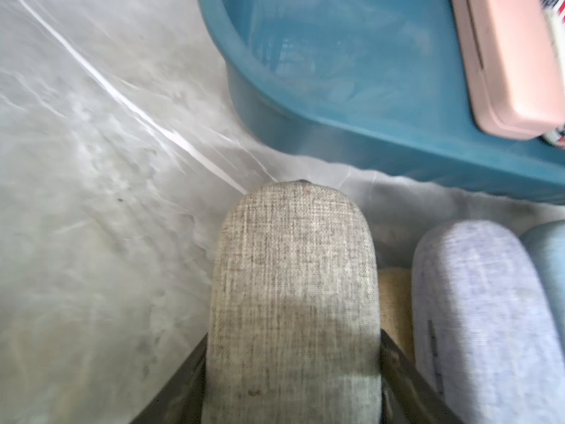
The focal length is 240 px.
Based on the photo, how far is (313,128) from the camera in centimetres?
8.7

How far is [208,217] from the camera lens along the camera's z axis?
138 mm

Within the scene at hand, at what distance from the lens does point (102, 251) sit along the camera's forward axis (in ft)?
0.41

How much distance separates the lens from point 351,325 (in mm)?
76

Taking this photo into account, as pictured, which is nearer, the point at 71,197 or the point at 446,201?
the point at 71,197

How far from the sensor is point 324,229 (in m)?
0.08

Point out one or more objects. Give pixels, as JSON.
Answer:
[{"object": "grey fabric glasses case", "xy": [293, 264]}]

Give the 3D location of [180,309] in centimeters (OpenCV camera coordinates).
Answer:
(-5.3, 4.8, 12.8)

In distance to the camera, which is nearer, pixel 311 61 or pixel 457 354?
pixel 457 354

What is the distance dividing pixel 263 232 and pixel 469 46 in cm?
24.0

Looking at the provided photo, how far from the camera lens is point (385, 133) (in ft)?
0.28

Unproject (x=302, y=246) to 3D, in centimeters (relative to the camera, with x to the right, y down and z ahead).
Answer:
(0.7, 1.1, 7.9)

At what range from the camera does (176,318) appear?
12.7 cm

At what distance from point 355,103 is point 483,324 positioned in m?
0.14

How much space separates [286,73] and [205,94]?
5.5 cm

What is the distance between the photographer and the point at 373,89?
17.4 cm

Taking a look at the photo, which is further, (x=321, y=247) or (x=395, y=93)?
(x=395, y=93)

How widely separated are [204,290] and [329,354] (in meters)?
0.08
